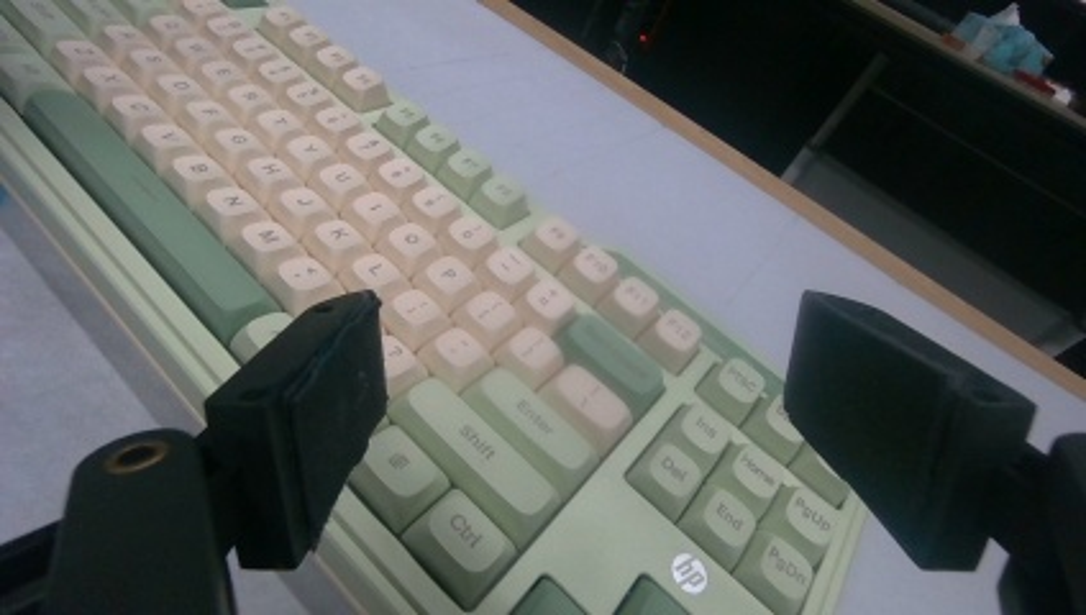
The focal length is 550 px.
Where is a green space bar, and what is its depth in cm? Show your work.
Location: (208, 278)
Endpoints: (124, 230), (167, 190)
Size in pixels = sqrt((167 - 124)^2 + (230 - 190)^2) = 59 px
Actual size: about 1.7 cm
Distance = focal length * actual size / size in pixels = 550 * 1.7 / 59 = 15.8 cm
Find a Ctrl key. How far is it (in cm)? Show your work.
Location: (454, 539)
Endpoints: (428, 516), (494, 581)
Size in pixels = sqrt((494 - 428)^2 + (581 - 516)^2) = 93 px
Actual size: about 2.1 cm
Distance = focal length * actual size / size in pixels = 550 * 2.1 / 93 = 12.4 cm
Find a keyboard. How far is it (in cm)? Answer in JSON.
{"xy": [590, 477], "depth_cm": 15.5}
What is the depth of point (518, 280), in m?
0.187
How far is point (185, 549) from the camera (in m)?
0.048
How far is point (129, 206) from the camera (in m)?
0.161
